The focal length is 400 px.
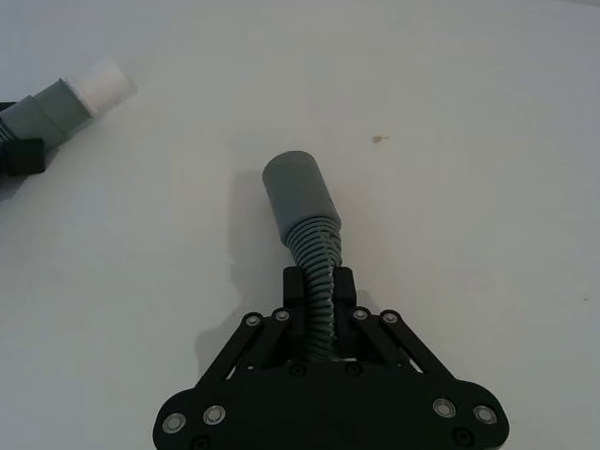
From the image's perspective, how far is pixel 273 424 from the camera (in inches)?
3.82

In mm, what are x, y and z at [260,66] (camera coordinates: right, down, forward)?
(-24, -97, 244)

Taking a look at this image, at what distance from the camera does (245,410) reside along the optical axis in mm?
101

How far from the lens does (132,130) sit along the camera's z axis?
0.227 metres

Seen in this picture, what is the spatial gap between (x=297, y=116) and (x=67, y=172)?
5.12 inches

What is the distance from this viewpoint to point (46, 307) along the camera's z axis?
0.183 metres

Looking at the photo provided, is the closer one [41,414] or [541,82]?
[41,414]

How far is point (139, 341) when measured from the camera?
175mm

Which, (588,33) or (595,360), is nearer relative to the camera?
(595,360)

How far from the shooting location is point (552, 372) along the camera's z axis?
15.5 cm

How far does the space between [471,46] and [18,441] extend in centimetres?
30.7

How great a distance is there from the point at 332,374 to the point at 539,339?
10.4cm

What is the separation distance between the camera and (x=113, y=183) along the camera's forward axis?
211mm

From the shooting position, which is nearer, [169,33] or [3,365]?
[3,365]

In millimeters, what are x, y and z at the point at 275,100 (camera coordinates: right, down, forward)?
(-14, -72, 231)

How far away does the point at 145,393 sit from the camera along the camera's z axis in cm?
16.5

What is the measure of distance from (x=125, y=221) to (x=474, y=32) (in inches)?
9.23

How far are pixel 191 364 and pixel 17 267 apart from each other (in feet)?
0.338

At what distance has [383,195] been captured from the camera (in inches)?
7.89

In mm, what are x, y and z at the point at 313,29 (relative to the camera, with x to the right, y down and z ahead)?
(9, -126, 257)
